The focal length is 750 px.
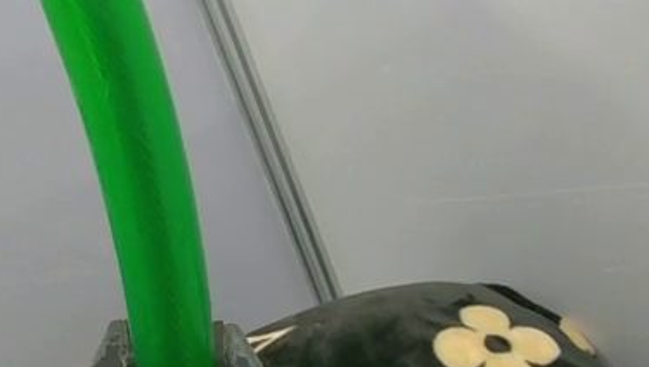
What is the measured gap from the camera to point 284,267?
3.441 feet

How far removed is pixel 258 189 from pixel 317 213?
0.284 feet

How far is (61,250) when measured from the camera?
0.847 m

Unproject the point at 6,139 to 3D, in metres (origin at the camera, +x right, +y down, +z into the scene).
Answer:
(-0.364, -0.052, 0.816)

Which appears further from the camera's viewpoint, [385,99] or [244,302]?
[244,302]

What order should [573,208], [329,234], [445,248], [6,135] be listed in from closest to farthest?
[573,208] < [6,135] < [445,248] < [329,234]

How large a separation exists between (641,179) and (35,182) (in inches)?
24.33

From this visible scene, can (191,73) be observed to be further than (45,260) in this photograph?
Yes

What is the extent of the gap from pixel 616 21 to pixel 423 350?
30.8 cm

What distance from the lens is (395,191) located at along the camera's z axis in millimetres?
918

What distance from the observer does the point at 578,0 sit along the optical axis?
677 millimetres

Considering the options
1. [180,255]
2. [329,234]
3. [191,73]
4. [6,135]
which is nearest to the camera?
[180,255]

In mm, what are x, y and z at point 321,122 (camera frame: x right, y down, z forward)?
(-9, -75, 959)

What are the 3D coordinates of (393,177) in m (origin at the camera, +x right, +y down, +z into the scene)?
(0.076, -0.005, 0.907)

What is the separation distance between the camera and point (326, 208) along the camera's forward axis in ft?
3.344

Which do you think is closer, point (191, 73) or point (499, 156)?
point (499, 156)

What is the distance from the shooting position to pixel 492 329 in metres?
0.654

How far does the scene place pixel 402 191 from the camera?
908mm

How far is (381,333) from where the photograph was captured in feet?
2.154

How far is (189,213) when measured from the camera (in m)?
0.104

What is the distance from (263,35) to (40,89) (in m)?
0.288
